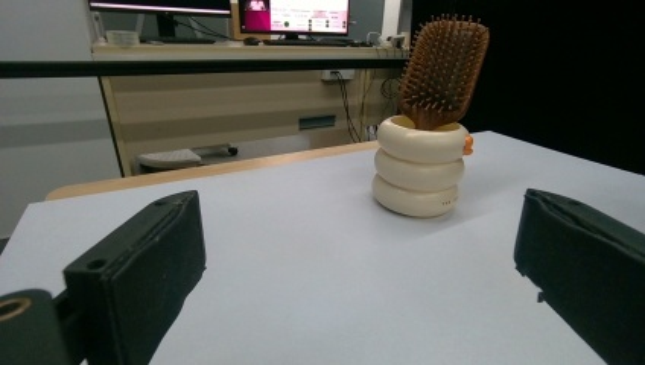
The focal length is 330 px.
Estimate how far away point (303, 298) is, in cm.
25.7
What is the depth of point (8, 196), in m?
1.165
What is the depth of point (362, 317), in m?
0.242
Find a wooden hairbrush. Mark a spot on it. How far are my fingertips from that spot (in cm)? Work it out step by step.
Where the fingertips would meet: at (351, 204), depth ≈ 11.4 cm
Wooden hairbrush: at (451, 40), depth ≈ 37.5 cm
Ahead = object depth - fingertip depth = 37.5 - 11.4 = 26.1 cm
Right of the fingertips ≈ 13.7 cm
Down from the fingertips ≈ -17.0 cm
Straight-line distance = √(ahead² + right² + down²) = √(26.1² + 13.7² + (-17.0)²) = 34.0 cm
